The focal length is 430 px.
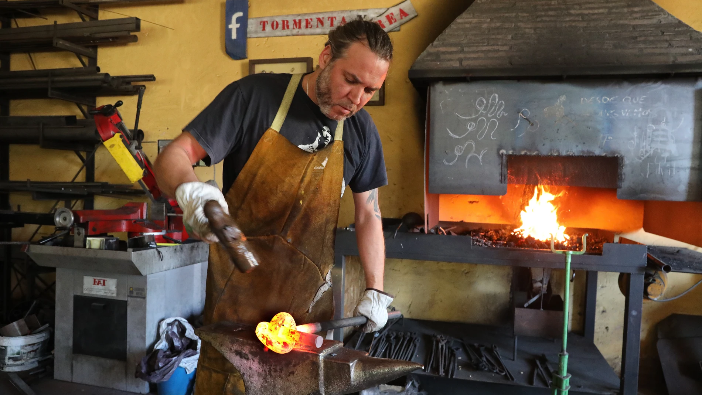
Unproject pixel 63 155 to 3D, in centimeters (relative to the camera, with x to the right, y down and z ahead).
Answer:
(-281, -41, 422)

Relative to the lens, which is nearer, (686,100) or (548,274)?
(686,100)

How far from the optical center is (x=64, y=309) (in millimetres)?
3051

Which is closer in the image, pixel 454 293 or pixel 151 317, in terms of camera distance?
pixel 151 317

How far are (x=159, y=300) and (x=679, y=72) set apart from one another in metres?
3.57

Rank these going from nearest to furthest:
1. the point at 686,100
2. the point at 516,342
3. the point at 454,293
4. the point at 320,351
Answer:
the point at 320,351
the point at 686,100
the point at 516,342
the point at 454,293

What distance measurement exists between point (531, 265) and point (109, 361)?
2.84 metres

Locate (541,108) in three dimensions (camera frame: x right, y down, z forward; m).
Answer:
(1.22, -0.57, 2.76)

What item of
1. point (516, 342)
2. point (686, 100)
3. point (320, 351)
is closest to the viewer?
point (320, 351)

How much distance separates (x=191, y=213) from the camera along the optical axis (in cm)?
113

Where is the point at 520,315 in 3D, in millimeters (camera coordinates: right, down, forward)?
(1131, 786, 2893)

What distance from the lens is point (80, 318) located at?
302 centimetres

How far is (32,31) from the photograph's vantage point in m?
3.88

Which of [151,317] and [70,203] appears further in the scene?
[70,203]

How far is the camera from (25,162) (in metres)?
4.31

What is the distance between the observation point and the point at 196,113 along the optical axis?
12.9ft

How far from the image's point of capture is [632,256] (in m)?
2.42

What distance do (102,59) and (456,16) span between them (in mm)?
3315

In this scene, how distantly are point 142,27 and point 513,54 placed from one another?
10.9 ft

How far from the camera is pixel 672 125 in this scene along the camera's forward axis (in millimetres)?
2617

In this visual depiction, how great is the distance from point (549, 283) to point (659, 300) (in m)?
0.86

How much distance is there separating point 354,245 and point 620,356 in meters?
2.45

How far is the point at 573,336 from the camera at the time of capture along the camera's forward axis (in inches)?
136
